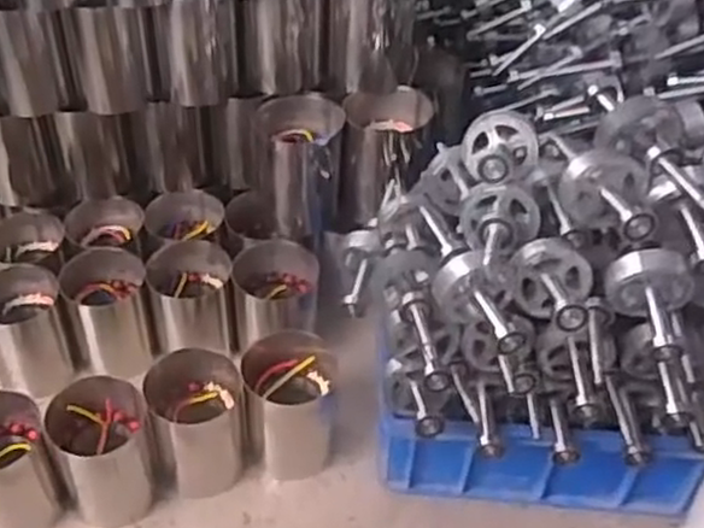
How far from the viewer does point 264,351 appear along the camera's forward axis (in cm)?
103.4

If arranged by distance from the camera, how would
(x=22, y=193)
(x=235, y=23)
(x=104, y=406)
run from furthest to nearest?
1. (x=22, y=193)
2. (x=235, y=23)
3. (x=104, y=406)

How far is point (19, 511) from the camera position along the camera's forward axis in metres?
0.976

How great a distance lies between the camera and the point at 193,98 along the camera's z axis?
1181 mm

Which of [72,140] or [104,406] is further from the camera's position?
[72,140]

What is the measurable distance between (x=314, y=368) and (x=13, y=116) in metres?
0.563

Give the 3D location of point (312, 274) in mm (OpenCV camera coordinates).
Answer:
(-57, 15, 1191)

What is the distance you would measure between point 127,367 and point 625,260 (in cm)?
68.9

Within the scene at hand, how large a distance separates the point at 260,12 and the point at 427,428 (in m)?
0.590

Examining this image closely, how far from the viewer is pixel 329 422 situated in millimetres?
1076

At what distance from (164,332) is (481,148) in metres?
0.511

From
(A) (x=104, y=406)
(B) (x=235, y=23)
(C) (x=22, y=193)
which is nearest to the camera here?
(A) (x=104, y=406)

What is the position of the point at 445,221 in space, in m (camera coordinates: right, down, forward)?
(0.104, -0.049, 1.002)

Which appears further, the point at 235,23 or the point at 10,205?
the point at 10,205

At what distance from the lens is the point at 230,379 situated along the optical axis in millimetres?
1043

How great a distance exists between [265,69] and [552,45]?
1.429 feet

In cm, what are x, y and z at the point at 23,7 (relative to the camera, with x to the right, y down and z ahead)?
(-43.3, -34.1, 105.9)

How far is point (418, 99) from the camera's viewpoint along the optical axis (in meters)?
1.215

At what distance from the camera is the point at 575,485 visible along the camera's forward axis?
3.581 feet

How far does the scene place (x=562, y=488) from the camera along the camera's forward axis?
1.095 m

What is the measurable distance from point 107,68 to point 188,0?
15.0cm

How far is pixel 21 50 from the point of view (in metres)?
1.099

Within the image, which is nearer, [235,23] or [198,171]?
[235,23]
